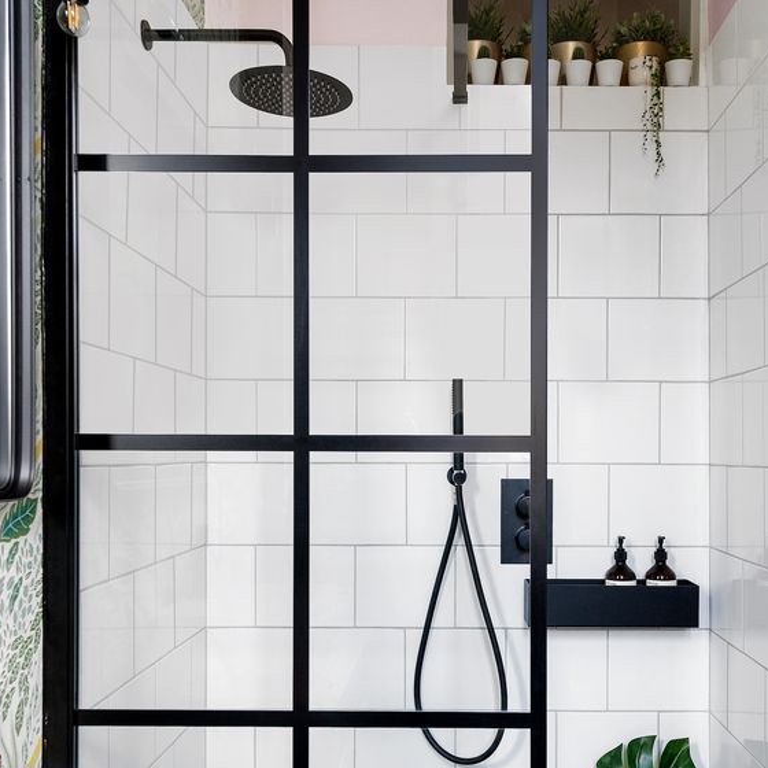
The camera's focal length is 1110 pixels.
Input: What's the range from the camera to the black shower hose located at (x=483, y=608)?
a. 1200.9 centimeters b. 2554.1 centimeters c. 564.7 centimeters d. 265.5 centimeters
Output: d.
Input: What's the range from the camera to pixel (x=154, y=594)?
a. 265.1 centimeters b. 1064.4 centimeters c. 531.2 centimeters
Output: a.
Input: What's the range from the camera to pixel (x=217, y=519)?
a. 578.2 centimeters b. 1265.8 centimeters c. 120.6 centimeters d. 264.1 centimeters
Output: d.
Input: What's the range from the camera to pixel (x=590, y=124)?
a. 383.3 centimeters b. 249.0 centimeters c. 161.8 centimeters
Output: a.
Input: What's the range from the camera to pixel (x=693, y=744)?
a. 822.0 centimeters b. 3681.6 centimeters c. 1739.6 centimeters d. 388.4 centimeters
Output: d.
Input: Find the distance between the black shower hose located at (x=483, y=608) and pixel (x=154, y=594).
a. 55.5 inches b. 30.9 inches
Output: b.
